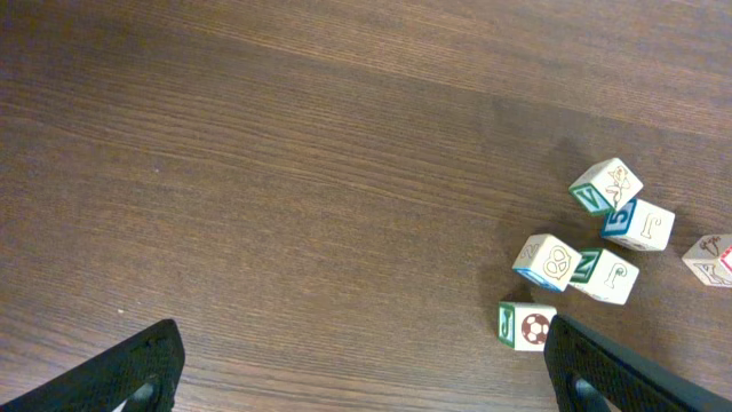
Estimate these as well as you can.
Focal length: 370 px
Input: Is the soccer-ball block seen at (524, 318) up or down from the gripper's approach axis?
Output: down
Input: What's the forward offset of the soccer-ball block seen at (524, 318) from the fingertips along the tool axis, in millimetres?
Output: 128
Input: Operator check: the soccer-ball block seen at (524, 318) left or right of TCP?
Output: right
